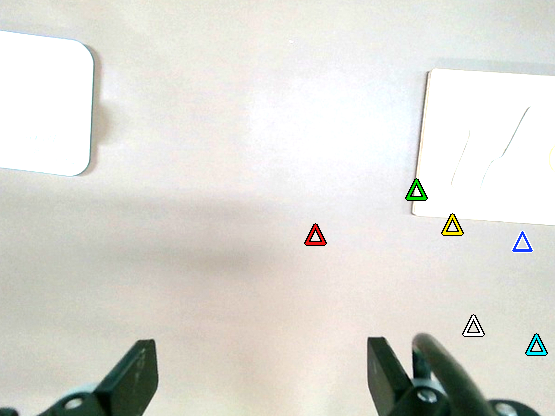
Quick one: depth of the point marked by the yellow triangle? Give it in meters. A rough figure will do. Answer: 0.61 m
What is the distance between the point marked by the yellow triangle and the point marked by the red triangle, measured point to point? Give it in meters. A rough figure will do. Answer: 0.24 m
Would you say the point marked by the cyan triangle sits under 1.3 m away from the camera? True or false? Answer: true
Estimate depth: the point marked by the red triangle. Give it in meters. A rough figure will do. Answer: 0.62 m
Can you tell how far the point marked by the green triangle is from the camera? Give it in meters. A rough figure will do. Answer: 0.60 m
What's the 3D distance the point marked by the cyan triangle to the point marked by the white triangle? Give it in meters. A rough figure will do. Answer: 0.12 m
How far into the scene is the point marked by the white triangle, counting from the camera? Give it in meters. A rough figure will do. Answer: 0.63 m
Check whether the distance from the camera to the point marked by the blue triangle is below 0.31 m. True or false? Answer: false
